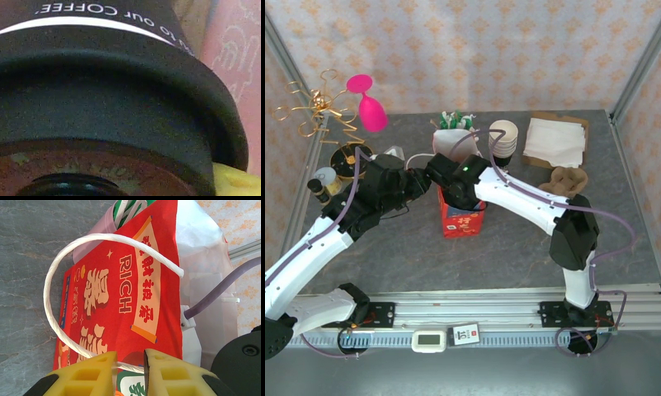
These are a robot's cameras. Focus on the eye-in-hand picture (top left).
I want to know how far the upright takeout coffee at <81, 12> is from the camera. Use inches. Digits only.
3.3
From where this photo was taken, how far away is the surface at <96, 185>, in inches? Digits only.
3.0
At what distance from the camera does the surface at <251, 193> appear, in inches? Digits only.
3.2
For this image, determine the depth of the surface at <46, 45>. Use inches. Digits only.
2.8
